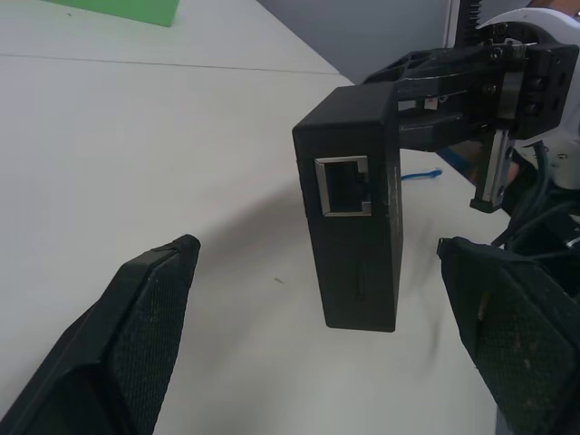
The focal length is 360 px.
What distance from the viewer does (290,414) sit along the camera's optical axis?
0.165m

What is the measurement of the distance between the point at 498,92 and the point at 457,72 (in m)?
0.031

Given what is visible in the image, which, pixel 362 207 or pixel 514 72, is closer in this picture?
pixel 362 207

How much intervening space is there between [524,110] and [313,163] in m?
0.117

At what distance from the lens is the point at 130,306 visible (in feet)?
0.209

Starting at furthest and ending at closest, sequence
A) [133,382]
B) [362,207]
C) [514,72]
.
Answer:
[514,72]
[362,207]
[133,382]

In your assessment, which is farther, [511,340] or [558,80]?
[558,80]

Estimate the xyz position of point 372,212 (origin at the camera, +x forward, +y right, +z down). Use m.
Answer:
(0.095, 0.022, -0.002)

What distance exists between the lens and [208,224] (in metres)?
0.225

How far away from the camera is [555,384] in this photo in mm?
61

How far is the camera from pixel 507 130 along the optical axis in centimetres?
16.1

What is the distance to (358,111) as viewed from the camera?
0.320 feet

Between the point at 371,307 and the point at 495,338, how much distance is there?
0.044 meters

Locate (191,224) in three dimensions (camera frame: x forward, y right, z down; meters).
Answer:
(0.219, -0.060, 0.003)

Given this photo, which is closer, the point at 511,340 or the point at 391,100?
the point at 511,340

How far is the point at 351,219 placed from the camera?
96mm

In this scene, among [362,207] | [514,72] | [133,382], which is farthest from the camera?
[514,72]

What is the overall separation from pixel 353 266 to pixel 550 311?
0.050 meters

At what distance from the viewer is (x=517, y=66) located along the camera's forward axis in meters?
0.148

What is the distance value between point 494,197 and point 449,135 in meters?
0.053

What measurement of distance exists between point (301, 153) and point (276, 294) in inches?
5.20

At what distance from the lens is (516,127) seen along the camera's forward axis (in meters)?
0.160

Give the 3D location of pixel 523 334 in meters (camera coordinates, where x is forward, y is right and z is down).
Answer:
(0.065, 0.043, 0.021)
